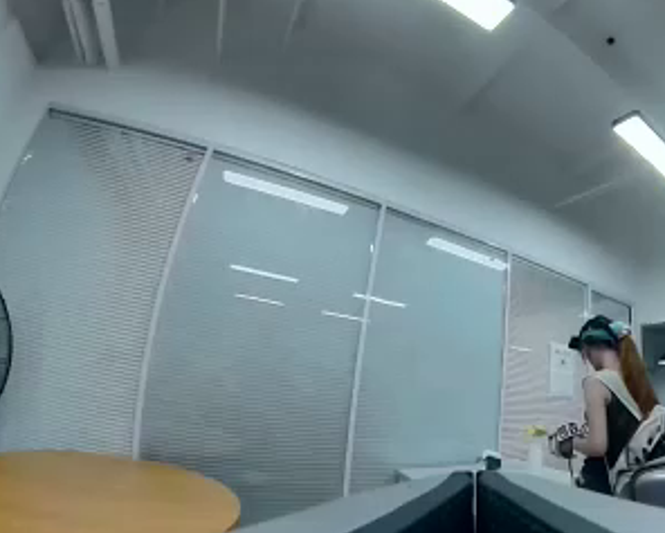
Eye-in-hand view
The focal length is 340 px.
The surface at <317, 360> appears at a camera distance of 1.92 m.
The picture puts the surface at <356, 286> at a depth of 2.09 m.
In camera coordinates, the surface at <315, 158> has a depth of 2.26 m.
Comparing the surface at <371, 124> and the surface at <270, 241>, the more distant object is the surface at <371, 124>.
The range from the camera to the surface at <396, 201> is 2.33 m.
